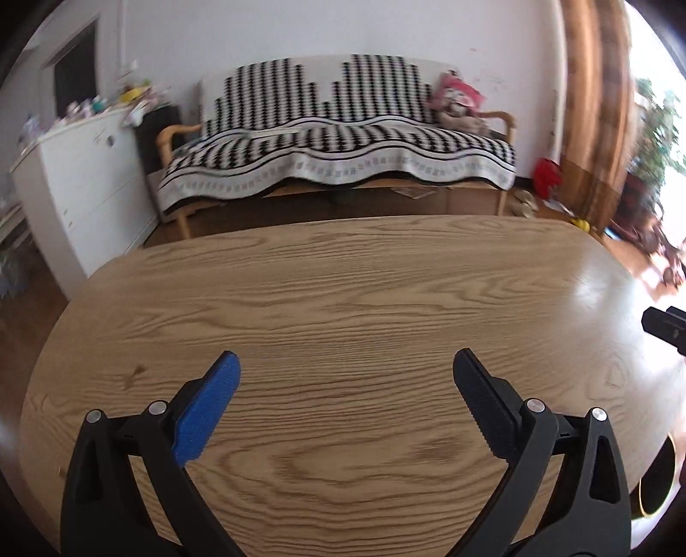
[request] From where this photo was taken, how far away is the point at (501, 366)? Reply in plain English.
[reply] Estimated at 21.8 cm.
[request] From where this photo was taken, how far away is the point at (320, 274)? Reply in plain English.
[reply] Estimated at 33.4 cm.
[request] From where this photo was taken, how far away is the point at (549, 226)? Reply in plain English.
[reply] Estimated at 43.8 cm.
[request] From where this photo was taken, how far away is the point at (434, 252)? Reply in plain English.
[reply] Estimated at 36.8 cm.
